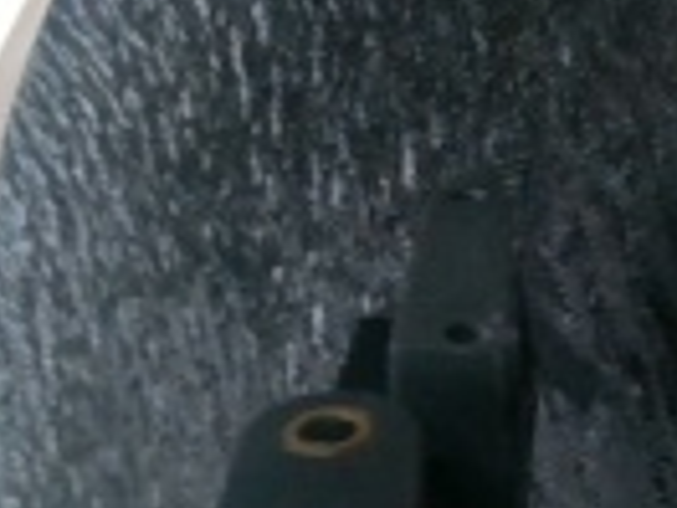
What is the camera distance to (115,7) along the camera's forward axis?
23.4 centimetres

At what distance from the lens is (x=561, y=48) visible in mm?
135

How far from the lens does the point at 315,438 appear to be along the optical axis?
0.249 feet

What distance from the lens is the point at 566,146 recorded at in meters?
0.130
